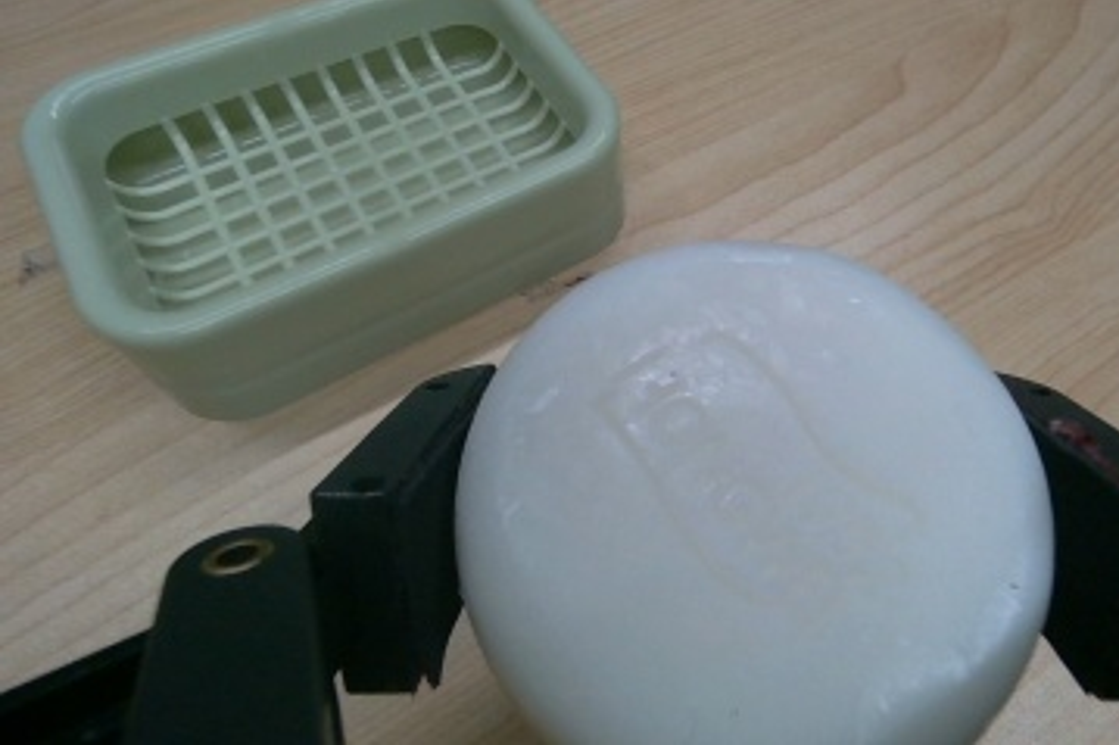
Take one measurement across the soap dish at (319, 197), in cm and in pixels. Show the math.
Actual size ≈ 12.0 cm
Opposite edges: (71, 277), (612, 97)
Size in the image = √((612 − 71)² + (277 − 97)²) = 570 px
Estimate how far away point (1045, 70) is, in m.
0.230
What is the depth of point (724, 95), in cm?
21.4
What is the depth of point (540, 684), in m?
0.064
